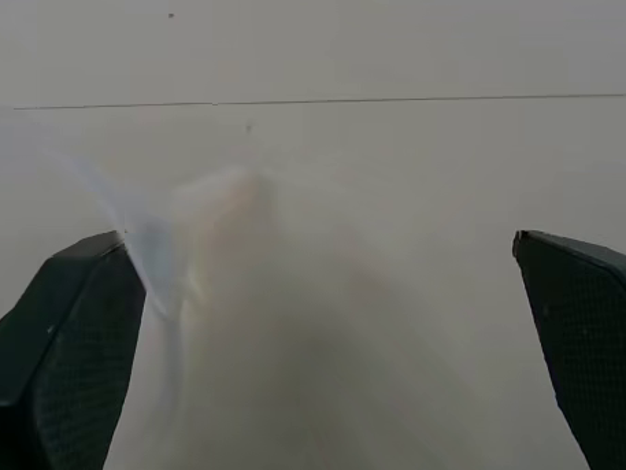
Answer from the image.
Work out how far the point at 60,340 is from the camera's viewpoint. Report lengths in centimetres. 6.2
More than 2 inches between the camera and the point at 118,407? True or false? true
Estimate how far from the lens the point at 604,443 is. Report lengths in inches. 2.9
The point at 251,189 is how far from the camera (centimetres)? 16.2
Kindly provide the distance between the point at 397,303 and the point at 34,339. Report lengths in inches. 3.4
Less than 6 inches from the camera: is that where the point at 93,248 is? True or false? true
